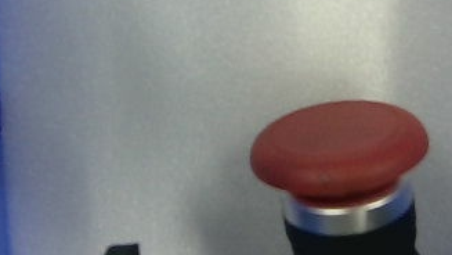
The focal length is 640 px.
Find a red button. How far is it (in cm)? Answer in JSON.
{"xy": [343, 153], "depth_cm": 13.5}
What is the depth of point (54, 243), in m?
0.168
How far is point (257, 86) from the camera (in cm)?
16.3
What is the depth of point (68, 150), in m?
0.164
